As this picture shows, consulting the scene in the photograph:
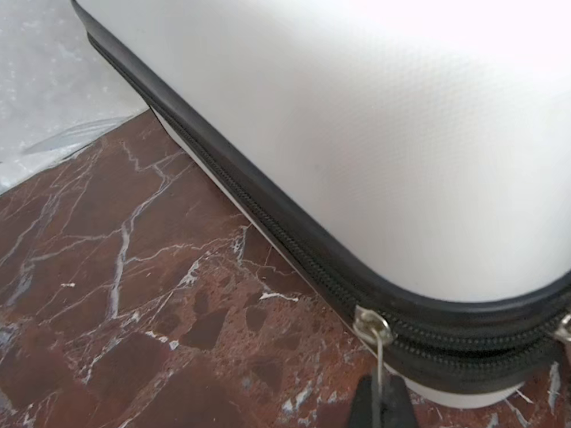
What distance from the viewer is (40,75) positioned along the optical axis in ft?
1.467

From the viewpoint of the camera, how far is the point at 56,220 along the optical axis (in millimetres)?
399

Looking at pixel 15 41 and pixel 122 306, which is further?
pixel 15 41

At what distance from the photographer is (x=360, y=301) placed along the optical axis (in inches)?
4.90

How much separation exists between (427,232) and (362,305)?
0.044m

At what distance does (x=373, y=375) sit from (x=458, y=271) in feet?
0.100

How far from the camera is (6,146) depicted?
469 mm

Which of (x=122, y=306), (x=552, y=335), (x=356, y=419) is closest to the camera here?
(x=356, y=419)

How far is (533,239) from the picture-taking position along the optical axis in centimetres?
7.8

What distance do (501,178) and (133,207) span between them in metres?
0.351

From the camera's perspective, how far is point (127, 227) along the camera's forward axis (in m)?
0.364

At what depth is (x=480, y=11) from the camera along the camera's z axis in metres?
0.055

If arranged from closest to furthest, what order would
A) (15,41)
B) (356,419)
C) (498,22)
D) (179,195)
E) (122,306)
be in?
(498,22) < (356,419) < (122,306) < (179,195) < (15,41)

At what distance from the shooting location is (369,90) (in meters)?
0.072

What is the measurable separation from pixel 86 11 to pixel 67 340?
202 mm

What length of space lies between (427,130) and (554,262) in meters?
0.053

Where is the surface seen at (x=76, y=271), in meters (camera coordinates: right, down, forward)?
(-0.152, 0.039, 0.353)

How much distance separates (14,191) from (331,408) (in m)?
0.376

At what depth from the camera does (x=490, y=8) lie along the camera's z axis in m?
0.055

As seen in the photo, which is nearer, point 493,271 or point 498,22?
point 498,22

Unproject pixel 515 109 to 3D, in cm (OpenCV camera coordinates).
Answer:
(3.9, -1.6, 5.8)

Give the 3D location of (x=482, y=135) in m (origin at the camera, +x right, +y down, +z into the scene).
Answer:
(0.035, -0.013, 0.062)

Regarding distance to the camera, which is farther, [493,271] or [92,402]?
[92,402]
